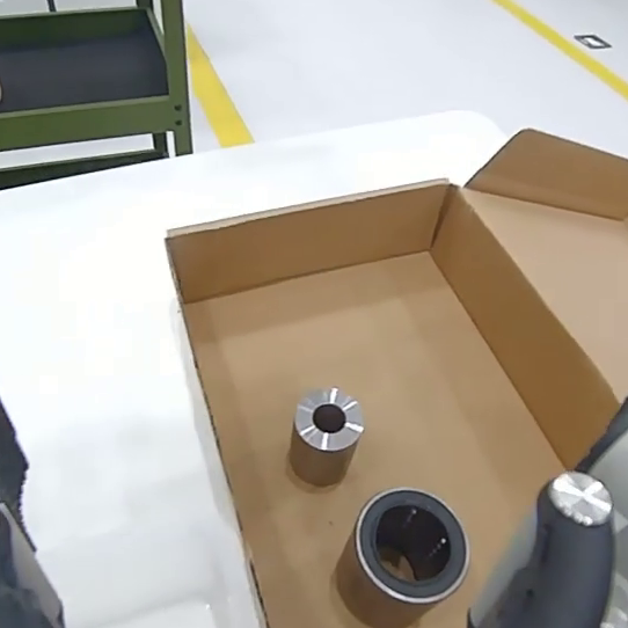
Is the cardboard box at (x=319, y=242) down or up from the metal sleeve at (x=329, y=437) as it appears in the image?
=> up
Is the metal sleeve at (x=329, y=437) under 1.7 cm wide? True or false?
=> false
